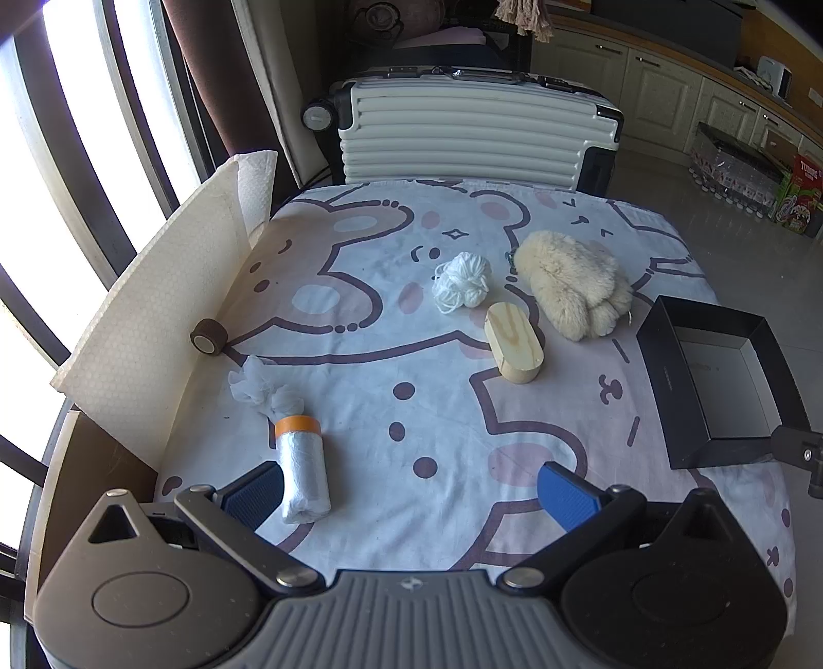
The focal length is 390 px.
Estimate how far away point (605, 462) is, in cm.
32.9
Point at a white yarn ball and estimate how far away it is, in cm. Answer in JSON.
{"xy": [462, 281], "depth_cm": 41.6}
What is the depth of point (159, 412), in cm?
36.6
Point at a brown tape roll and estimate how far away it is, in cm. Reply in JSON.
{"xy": [209, 336], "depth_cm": 41.6}
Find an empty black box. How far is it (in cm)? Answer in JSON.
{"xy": [669, 391], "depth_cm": 33.1}
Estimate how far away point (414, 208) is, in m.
0.573
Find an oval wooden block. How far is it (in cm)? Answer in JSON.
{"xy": [515, 342], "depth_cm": 38.5}
